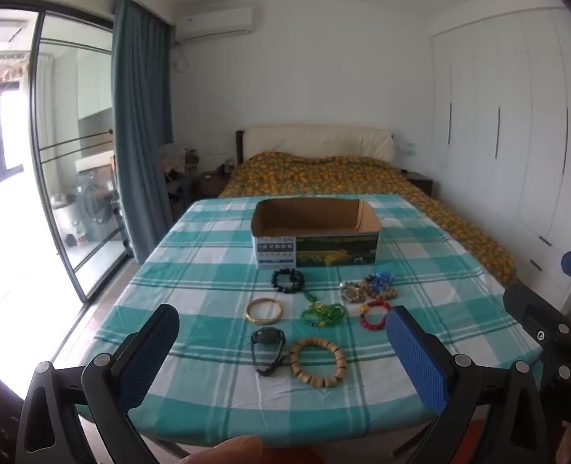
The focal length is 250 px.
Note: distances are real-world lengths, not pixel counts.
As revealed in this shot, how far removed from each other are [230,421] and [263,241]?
13.89 inches

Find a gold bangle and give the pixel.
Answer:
(264, 311)

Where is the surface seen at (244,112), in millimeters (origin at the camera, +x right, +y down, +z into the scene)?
(-448, -1311, 2475)

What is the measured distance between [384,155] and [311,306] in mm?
2559

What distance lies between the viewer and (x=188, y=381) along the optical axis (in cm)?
28.4

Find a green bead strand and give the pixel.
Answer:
[321, 313]

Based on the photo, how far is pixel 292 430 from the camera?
8.84 inches

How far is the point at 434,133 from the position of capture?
252.3 cm

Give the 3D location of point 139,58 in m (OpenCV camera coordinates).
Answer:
(-1.185, -1.435, 1.393)

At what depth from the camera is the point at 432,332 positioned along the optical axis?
34.5 cm

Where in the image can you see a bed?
[347,171]

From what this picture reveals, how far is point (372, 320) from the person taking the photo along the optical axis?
391mm

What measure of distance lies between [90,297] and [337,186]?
224.0 cm

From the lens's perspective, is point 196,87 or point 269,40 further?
point 196,87

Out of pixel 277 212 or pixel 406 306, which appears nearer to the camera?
pixel 406 306

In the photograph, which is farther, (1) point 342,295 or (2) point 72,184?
(2) point 72,184

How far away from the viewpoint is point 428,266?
523 mm

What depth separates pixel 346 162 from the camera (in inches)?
94.94

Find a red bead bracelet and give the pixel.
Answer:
(372, 315)

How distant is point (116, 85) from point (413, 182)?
3025mm

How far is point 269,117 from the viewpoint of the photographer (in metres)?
2.502

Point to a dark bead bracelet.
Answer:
(288,281)

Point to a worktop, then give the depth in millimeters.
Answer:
[211,391], 272 millimeters
